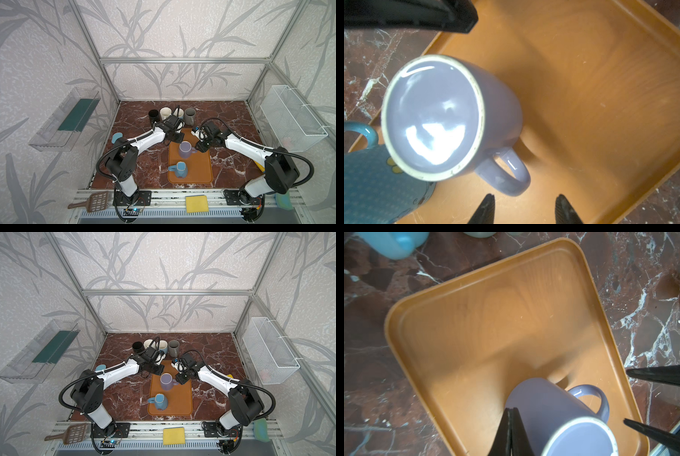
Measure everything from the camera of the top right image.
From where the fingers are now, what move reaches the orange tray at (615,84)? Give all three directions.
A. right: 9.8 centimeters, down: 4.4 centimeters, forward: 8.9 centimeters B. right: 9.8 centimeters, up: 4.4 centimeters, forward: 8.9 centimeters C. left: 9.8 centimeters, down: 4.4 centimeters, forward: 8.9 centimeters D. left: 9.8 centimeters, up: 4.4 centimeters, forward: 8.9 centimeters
B. right: 9.8 centimeters, up: 4.4 centimeters, forward: 8.9 centimeters
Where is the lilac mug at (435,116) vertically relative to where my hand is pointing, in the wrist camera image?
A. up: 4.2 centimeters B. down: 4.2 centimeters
A. up: 4.2 centimeters
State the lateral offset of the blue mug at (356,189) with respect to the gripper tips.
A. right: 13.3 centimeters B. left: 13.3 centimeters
B. left: 13.3 centimeters
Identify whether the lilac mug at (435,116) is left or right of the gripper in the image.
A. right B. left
B. left
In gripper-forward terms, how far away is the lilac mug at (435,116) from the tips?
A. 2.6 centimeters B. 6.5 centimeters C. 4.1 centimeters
A. 2.6 centimeters
